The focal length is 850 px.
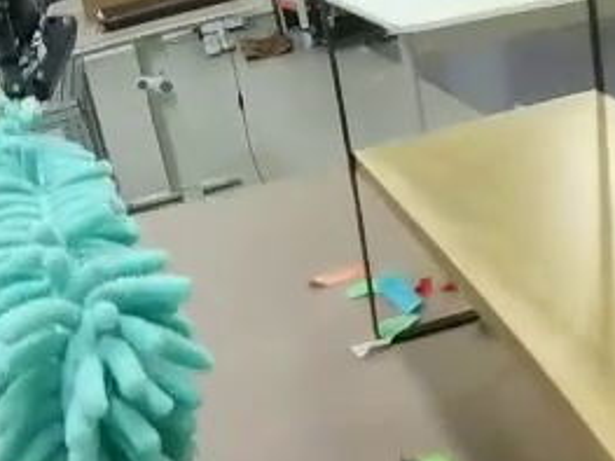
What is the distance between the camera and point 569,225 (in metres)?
0.44

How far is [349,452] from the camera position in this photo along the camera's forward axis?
1.806 ft

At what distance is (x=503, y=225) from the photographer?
0.45 metres

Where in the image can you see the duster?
(73, 366)

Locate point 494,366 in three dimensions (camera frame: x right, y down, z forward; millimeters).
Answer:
(140, 98, 608)

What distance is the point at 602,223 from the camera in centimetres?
43.3

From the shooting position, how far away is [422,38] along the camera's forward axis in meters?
1.72

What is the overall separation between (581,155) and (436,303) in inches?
8.74

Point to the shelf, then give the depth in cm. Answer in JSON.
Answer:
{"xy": [562, 249], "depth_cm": 42.0}

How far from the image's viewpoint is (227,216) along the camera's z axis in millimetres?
935

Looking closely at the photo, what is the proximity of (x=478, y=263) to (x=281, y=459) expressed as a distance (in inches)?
8.50

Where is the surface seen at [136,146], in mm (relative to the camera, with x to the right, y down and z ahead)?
(-773, -387, 3794)

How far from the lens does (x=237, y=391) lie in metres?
0.63

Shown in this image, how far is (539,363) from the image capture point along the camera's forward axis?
340mm
